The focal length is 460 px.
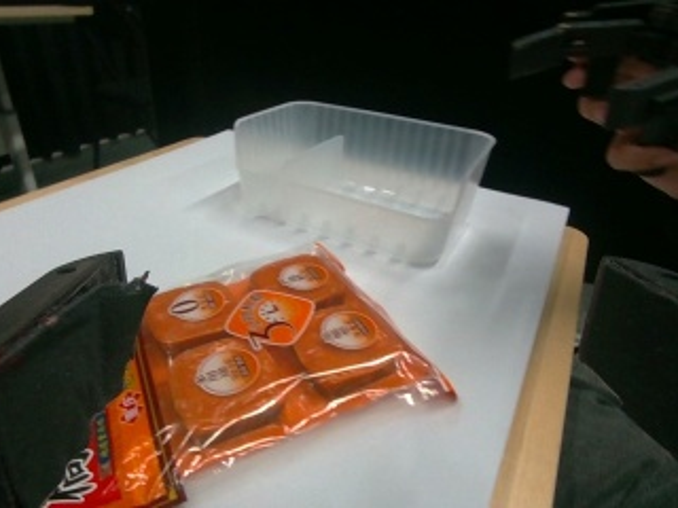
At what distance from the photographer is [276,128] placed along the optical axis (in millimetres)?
506

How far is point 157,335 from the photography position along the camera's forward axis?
0.283 metres

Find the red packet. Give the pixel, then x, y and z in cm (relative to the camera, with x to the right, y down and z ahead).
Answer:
[119, 454], at (-10.9, 9.9, 22.1)

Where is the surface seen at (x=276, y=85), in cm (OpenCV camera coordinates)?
(-20.0, -53.3, 144.4)

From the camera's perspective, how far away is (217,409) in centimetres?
23.9

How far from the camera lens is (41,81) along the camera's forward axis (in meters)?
2.083

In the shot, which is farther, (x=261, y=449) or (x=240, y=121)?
(x=240, y=121)

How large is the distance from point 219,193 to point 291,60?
101.1 cm

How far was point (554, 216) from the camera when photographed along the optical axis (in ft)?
1.717

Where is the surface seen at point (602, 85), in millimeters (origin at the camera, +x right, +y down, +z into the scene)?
(185, -119, 332)

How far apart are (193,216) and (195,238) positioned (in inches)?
1.79

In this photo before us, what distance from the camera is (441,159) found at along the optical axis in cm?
49.0

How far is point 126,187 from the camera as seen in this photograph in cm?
52.0

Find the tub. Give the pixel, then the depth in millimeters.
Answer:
(363, 176), 535 millimeters

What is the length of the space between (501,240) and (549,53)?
195 millimetres

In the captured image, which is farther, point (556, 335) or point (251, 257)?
point (251, 257)

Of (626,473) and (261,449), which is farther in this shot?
(626,473)

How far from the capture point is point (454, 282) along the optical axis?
39.8cm

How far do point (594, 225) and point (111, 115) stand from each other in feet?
7.798
